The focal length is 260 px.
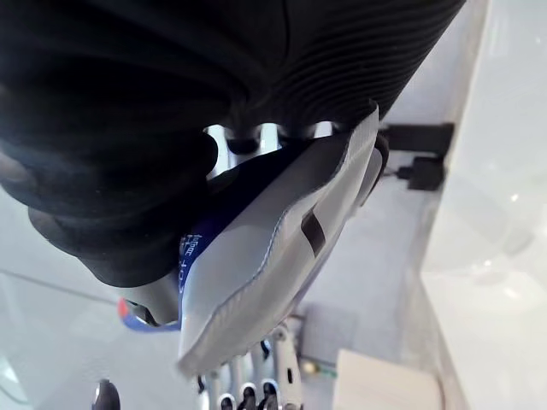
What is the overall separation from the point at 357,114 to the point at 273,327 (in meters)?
0.075

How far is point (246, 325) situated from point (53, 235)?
53mm

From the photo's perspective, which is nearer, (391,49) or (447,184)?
(391,49)

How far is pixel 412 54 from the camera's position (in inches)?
2.62

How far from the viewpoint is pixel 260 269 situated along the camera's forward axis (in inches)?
2.66

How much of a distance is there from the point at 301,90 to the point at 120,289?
0.076 m

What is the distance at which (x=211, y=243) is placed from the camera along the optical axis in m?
0.072

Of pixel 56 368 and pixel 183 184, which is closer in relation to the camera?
pixel 183 184

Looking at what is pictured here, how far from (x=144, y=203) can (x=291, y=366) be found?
134 mm

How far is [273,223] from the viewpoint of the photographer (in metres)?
0.073

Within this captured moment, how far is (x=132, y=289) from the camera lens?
0.077 m

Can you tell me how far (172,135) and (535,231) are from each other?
0.451m

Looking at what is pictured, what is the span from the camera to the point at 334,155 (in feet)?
0.272

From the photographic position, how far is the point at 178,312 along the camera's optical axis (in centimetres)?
7.8

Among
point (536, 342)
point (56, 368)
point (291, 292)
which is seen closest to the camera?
point (291, 292)

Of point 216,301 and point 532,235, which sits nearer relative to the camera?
point 216,301

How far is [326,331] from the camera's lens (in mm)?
733

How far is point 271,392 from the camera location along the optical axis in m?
0.140

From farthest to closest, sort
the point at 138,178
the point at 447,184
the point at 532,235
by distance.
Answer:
1. the point at 447,184
2. the point at 532,235
3. the point at 138,178

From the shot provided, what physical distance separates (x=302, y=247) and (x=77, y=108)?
62mm

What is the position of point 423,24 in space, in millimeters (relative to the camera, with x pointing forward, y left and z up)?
(57, -34, 42)

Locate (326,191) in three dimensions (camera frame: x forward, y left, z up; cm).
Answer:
(8.1, -1.9, 0.7)

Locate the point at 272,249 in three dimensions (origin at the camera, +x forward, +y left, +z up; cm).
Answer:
(7.0, -0.2, -0.9)
